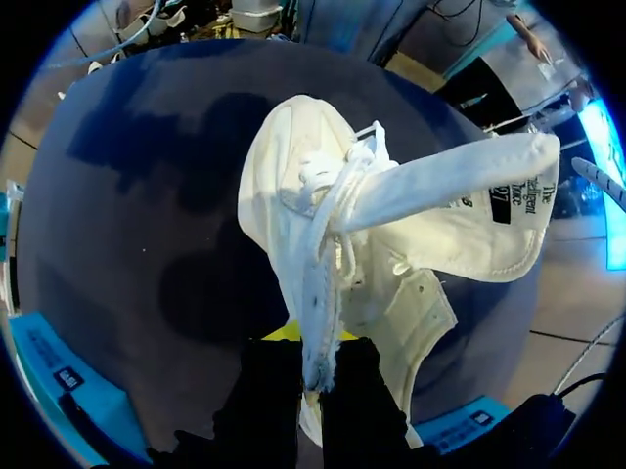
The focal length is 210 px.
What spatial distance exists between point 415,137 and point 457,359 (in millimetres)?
381

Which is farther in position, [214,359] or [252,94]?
[252,94]

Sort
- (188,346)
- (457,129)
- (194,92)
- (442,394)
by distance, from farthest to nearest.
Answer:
(457,129)
(442,394)
(194,92)
(188,346)

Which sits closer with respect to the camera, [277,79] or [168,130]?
[168,130]

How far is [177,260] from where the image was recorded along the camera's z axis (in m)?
0.196

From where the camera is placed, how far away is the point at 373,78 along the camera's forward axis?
0.260 meters

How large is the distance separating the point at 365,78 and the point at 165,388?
1.836 ft

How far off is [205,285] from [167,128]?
0.217m

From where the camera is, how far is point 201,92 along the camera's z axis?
0.211 m

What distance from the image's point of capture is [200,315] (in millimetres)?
196

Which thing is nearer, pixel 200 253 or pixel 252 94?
pixel 200 253

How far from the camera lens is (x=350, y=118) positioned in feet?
0.799

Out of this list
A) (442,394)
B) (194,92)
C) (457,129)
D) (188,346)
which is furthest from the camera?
(457,129)

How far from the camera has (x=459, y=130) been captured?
0.288 metres

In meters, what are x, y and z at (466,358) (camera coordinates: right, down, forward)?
(0.288, 0.221, 0.255)

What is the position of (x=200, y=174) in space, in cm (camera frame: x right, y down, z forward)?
(-12.8, -7.5, 20.6)

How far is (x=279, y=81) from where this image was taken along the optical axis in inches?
9.12

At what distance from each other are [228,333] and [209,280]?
62 mm

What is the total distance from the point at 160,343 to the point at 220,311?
0.339 ft

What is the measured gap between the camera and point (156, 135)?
0.646 ft

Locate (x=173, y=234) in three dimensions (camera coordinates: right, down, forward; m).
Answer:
(-0.155, -0.005, 0.197)

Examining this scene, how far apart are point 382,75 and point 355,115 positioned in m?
0.138

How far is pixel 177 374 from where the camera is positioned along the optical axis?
0.181 metres
